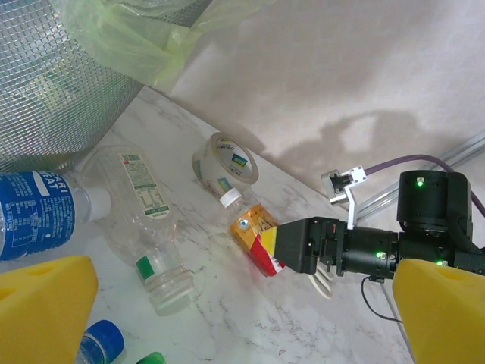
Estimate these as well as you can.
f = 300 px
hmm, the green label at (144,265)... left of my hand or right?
left
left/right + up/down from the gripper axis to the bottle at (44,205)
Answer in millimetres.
left 144mm, then down 46mm
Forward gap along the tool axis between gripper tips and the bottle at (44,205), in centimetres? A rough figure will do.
10cm
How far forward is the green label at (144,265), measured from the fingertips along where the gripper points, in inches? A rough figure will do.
5in
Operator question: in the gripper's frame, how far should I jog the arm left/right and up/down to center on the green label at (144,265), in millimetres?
left 93mm, then down 131mm
